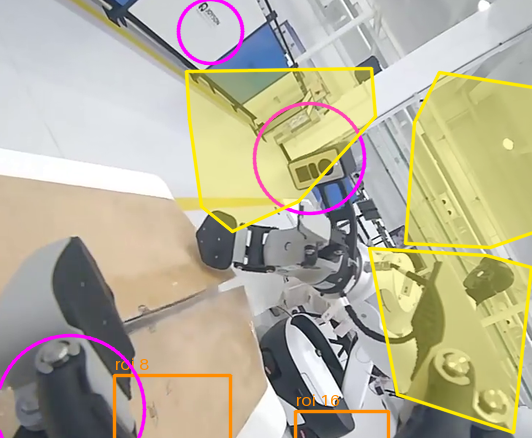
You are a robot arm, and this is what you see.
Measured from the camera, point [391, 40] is 7.6 m away.
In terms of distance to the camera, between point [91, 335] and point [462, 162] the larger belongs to point [462, 162].
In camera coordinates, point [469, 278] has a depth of 1.9 m.
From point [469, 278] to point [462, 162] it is 6.4 m.
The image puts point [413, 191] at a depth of 8.2 m.
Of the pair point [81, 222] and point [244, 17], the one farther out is point [244, 17].
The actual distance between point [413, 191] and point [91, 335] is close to 8.8 m.
